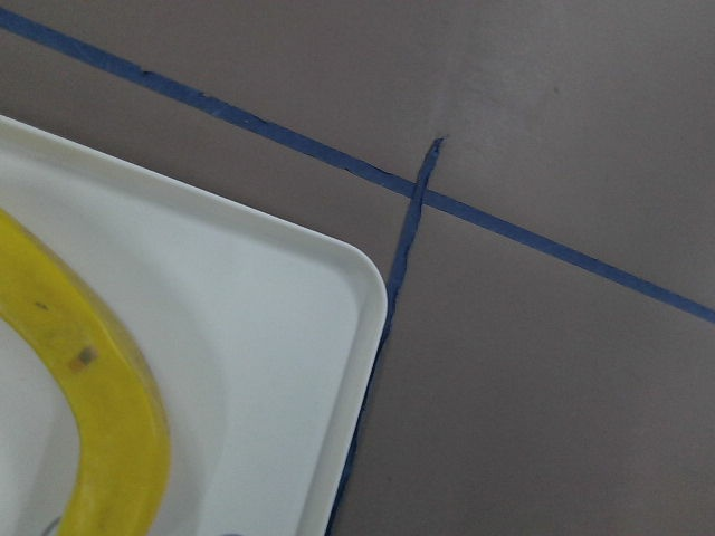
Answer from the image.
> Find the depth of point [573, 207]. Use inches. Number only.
14.0
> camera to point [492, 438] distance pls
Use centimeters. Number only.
31.5
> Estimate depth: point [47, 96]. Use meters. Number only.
0.253
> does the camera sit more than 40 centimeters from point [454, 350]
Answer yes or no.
no
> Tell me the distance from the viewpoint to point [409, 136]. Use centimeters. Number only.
31.9
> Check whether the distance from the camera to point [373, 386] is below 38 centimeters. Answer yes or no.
yes
